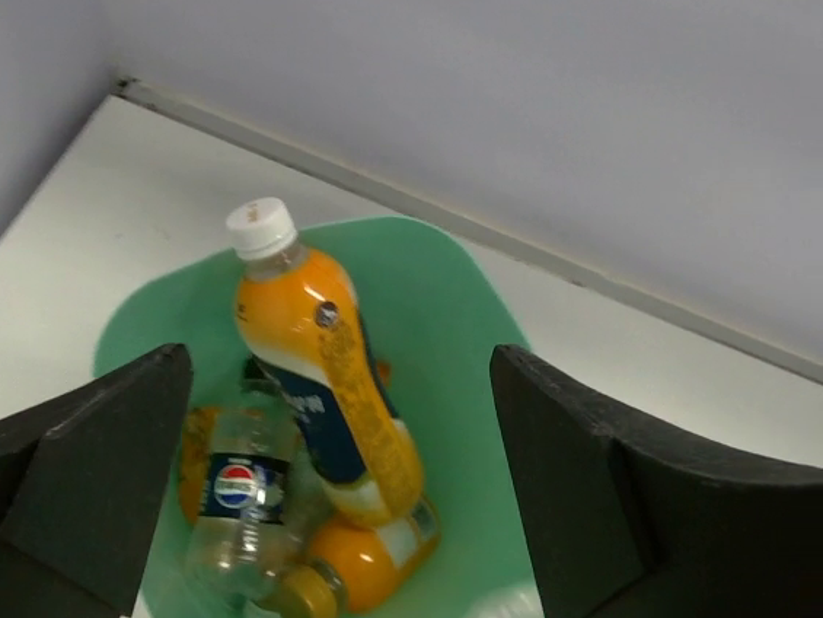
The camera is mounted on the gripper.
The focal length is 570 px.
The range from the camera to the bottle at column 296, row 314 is 0.266 m.
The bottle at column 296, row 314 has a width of 0.051 m.
